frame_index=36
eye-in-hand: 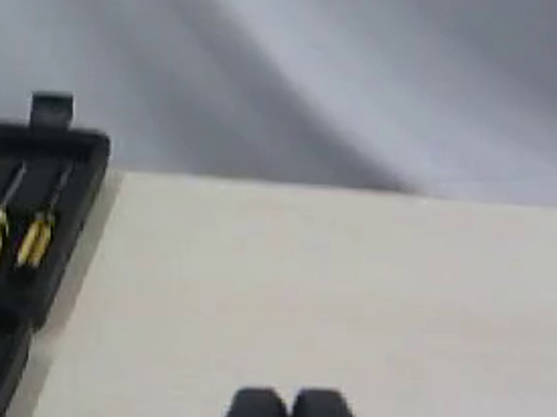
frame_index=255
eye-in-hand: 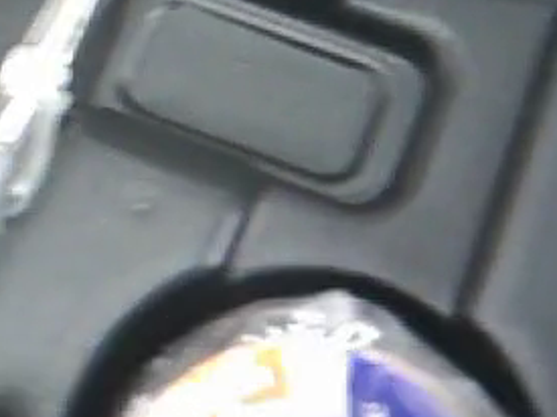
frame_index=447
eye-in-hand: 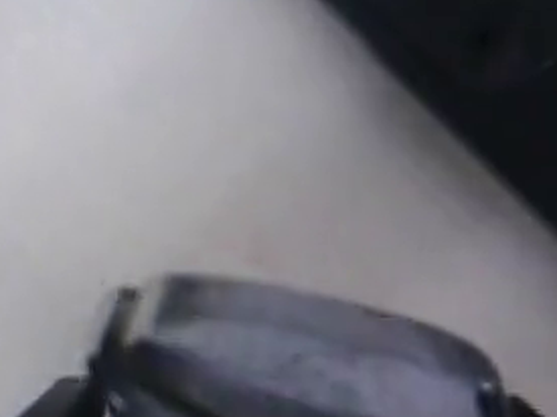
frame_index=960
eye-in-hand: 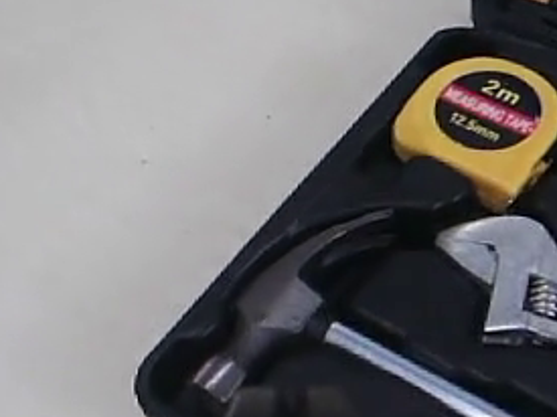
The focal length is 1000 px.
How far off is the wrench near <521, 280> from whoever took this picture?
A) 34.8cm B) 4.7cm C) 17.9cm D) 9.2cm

A)

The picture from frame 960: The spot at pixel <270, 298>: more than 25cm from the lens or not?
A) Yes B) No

A)

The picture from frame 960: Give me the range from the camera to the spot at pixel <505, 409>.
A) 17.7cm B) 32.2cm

B)

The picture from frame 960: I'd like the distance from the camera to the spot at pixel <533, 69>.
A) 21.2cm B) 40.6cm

B)

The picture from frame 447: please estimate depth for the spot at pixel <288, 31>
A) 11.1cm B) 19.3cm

B)

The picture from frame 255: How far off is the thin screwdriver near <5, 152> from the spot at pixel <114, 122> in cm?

1.6cm

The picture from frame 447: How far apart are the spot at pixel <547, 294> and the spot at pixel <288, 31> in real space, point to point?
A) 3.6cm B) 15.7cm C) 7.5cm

C)

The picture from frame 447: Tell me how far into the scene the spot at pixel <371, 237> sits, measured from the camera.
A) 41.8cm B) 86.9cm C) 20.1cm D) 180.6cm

C)

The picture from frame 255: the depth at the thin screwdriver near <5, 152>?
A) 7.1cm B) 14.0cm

B)

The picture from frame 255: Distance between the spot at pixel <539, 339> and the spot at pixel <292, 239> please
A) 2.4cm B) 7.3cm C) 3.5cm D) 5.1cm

C)

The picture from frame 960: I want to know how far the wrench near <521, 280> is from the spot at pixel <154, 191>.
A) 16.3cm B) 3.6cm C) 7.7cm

A)

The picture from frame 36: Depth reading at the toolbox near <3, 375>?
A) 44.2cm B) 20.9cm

A)

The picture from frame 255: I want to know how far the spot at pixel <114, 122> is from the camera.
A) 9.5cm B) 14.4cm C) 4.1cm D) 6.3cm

B)

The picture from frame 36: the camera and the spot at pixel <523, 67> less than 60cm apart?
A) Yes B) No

B)

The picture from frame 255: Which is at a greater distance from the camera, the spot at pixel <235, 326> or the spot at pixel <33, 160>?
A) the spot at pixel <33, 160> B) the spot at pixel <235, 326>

A)

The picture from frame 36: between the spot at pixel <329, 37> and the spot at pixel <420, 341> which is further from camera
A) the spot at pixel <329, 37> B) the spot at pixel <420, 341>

A)

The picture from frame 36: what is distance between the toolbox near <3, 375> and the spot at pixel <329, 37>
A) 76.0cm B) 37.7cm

A)

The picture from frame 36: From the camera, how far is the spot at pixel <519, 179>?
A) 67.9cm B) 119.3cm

B)

